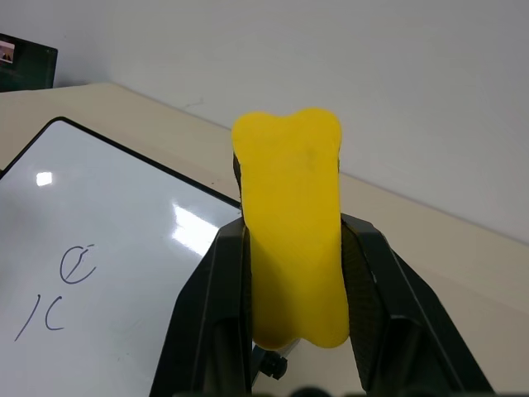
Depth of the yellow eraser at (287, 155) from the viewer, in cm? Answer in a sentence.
The camera is separated from the yellow eraser at (287, 155) by 9.3 centimeters.
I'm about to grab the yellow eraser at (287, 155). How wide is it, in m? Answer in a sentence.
Width-wise, the yellow eraser at (287, 155) comes in at 0.024 meters.
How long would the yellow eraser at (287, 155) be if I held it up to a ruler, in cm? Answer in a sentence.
The longest visible dimension of the yellow eraser at (287, 155) is 6.2 centimeters.
